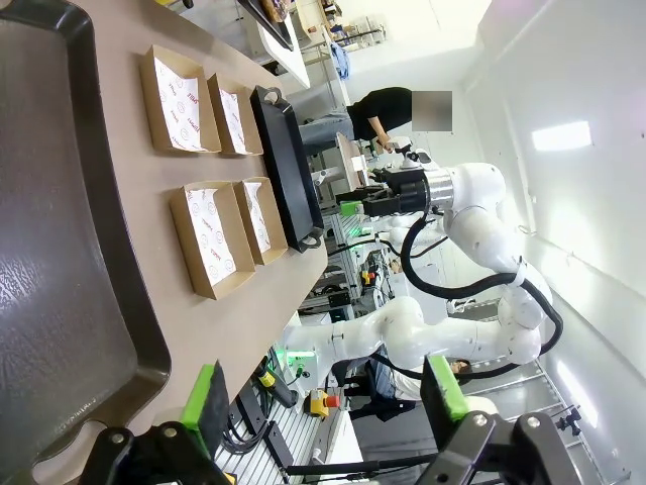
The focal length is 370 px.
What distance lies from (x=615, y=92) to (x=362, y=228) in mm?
2247

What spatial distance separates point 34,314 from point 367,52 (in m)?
4.942

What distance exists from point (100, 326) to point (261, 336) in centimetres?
33.5

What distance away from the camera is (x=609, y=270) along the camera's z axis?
2.266 metres

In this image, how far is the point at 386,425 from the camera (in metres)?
3.391

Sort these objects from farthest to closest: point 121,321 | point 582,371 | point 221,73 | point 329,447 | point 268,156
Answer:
1. point 582,371
2. point 329,447
3. point 268,156
4. point 221,73
5. point 121,321

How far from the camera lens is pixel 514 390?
3.824 metres

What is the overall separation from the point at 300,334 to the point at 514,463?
3.261 feet

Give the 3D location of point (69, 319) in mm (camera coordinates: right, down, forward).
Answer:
(-204, 58, 241)

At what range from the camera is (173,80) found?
452mm

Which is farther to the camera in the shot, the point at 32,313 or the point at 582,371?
the point at 582,371

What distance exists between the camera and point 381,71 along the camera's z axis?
173.30 inches

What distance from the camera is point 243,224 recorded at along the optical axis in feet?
1.893

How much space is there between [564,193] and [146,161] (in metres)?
3.422

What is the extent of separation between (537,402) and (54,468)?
461.0cm

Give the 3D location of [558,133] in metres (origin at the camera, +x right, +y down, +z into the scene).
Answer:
(2.081, -0.997, 2.643)

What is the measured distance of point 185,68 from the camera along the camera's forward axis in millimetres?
470

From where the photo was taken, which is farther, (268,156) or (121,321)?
(268,156)

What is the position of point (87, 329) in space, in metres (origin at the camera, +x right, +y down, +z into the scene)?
(-0.196, 0.069, 0.256)

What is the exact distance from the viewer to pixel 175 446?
0.090m

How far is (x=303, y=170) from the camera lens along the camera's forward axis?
1.006 metres

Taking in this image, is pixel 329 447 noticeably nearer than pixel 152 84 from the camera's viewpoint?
No

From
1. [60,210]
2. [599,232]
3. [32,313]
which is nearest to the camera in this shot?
[32,313]
